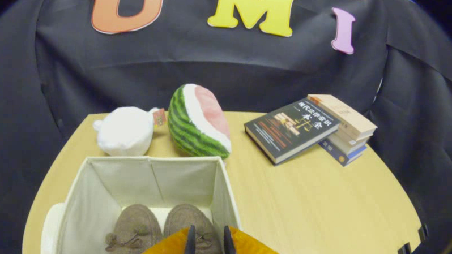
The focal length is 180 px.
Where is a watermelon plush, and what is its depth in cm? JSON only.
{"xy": [197, 121], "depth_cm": 38.8}
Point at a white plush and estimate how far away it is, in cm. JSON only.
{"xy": [125, 131], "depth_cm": 36.9}
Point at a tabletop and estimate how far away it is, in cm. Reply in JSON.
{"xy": [319, 207], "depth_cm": 36.2}
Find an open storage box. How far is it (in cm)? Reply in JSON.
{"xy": [86, 207], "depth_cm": 19.0}
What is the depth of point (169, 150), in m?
0.474
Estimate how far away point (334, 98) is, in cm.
63.9
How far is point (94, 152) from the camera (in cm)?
43.9
